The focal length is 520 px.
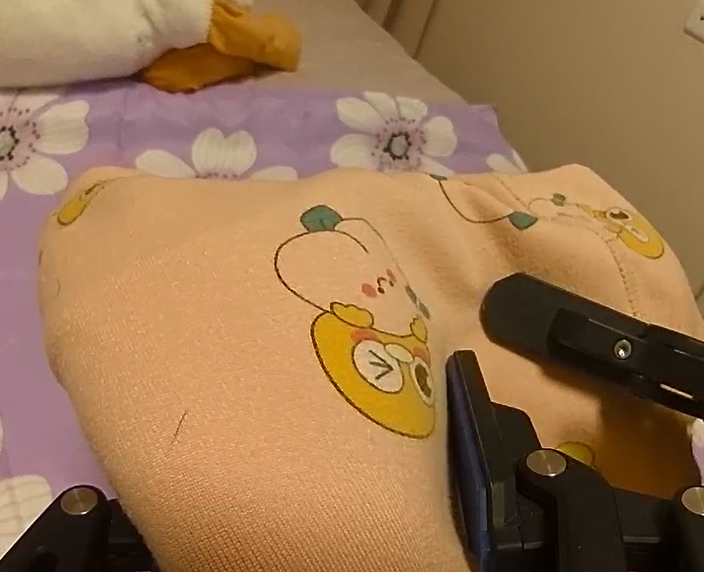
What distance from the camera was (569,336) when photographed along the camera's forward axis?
0.11 metres

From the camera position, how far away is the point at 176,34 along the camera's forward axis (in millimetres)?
581

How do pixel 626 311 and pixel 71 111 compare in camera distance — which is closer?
pixel 626 311

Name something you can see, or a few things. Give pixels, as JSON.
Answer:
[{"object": "small peach garment", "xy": [247, 330]}]

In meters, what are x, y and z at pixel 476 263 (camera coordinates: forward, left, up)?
(0.129, -0.032, 0.005)

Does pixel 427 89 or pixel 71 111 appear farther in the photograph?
pixel 427 89

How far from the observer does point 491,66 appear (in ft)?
4.58

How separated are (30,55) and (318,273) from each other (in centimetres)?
63.9

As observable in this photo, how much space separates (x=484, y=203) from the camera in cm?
13.4

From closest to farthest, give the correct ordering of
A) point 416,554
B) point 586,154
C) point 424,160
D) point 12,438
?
point 416,554
point 12,438
point 424,160
point 586,154

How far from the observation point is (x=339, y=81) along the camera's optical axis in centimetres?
82.7

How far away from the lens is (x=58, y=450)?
1.035ft

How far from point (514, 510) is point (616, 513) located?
1.6 centimetres

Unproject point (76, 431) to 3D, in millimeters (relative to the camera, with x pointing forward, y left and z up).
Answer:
(333, 204, -111)

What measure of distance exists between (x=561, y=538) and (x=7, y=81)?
2.404ft

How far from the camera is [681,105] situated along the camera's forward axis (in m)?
0.91

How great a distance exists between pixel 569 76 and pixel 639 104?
0.23 m

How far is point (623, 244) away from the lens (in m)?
0.14
